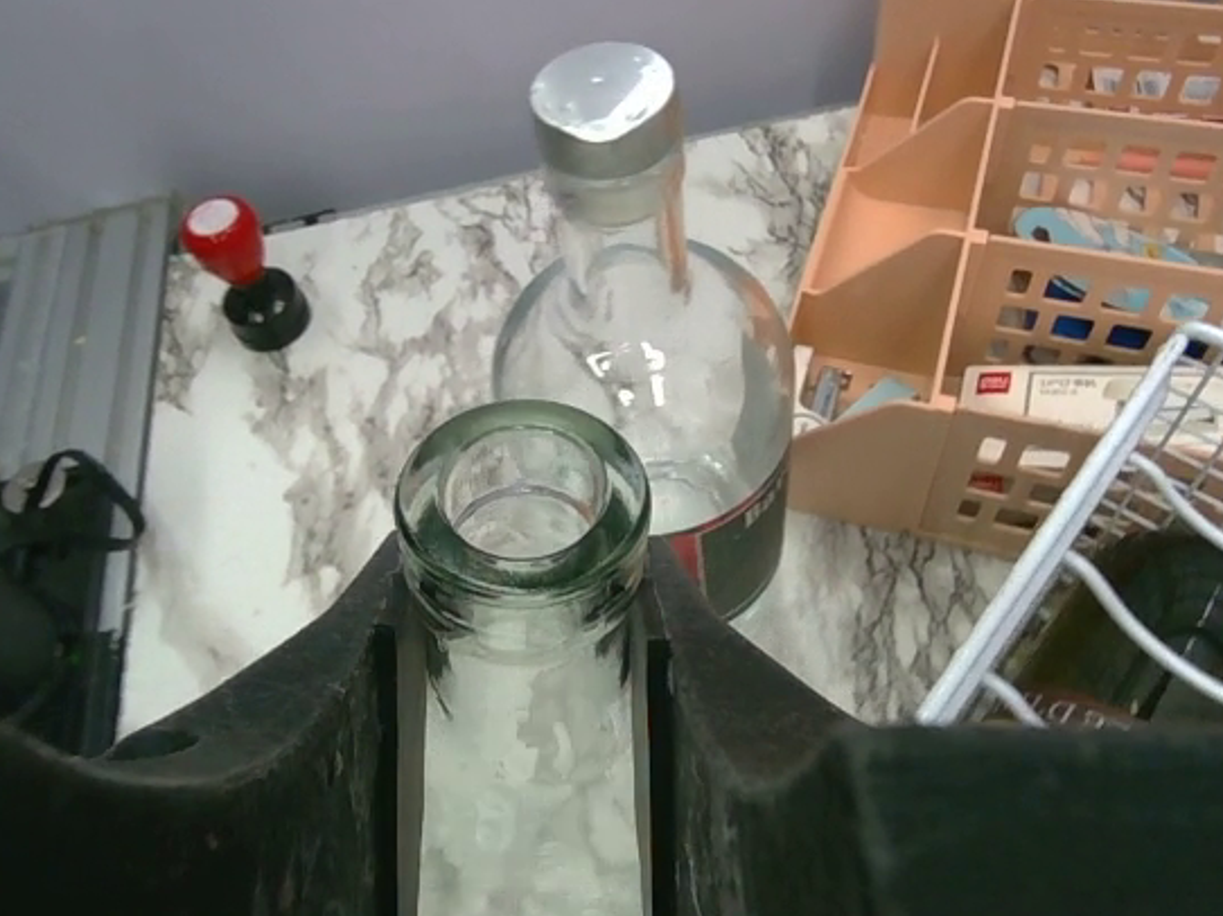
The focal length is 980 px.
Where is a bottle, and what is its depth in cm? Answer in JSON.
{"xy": [639, 339], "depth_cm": 26.0}
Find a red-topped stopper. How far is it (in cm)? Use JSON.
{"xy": [222, 233], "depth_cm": 44.7}
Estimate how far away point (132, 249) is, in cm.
56.0
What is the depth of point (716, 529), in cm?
29.1
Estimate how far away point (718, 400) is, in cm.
27.7
